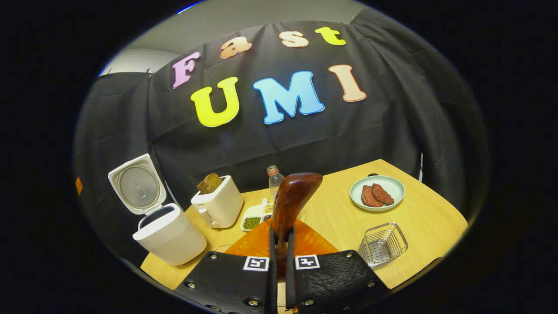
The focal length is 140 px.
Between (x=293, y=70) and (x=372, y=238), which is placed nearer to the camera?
(x=372, y=238)

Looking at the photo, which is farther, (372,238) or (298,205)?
(372,238)

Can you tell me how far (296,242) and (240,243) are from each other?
0.136ft

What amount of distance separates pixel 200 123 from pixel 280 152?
0.528 metres

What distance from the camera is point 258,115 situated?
0.726 m

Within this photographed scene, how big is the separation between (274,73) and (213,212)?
0.830 meters

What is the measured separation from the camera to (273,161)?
78.0cm

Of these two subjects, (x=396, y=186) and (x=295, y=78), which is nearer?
(x=396, y=186)

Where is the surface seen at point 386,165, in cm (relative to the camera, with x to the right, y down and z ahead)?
(51.2, 3.2, 54.2)

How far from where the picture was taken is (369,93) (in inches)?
24.66

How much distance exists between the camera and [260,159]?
2.567 ft

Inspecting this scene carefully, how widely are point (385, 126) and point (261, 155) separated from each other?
76.9 centimetres

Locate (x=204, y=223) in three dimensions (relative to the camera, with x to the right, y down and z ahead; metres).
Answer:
(-0.347, 0.330, 0.513)

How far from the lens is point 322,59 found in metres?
0.616

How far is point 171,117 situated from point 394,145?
4.737ft

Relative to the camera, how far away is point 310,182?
0.084 metres

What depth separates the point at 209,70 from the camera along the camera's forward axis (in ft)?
2.111

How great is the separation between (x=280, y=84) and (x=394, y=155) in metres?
0.818

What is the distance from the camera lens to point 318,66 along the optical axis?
2.080 feet

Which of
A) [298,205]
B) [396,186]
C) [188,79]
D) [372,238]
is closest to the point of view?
[298,205]

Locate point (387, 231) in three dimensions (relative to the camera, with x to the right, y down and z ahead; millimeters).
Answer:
(237, 182, 201)

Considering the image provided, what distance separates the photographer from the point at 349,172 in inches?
24.26

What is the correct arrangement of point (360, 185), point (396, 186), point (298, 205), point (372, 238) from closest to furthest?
point (298, 205)
point (372, 238)
point (396, 186)
point (360, 185)
